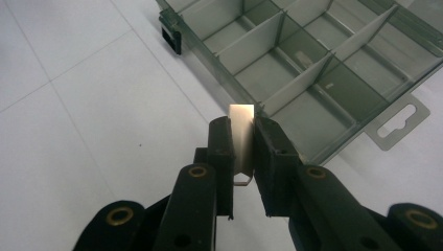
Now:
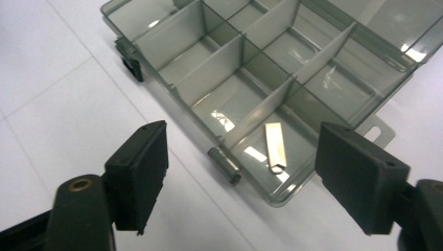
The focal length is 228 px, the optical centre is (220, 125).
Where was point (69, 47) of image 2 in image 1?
[110, 19]
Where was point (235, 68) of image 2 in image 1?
[270, 47]
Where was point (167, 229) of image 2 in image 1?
hidden
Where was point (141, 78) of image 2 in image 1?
[179, 51]
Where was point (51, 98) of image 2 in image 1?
[93, 66]
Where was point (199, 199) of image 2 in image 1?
hidden
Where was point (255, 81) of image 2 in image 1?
[289, 60]
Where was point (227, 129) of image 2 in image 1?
hidden
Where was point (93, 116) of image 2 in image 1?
[132, 84]
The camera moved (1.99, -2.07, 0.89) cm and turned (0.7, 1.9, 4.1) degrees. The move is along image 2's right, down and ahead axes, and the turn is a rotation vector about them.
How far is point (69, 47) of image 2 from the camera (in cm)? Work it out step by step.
Same point in image 1: (110, 19)
Lens distortion: small
Without the rotation = (110, 19) rotated by (-0.7, -1.9, -4.1) degrees = (94, 29)
Shift in x = 94 - 69 = 25 px
Pixels from centre = 94 - 220 = -126 px
Depth = (focal length * move right - pixels from centre * move ahead) / shift = (228 * 1.99 - (-126) * 0.89) / 25 = (453.72 - (-112.14)) / 25 = 565.86 / 25 = 22.6 cm
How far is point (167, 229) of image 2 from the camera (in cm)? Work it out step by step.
Same point in image 1: hidden, so can't triangulate
Estimated depth ~ 15.9 cm
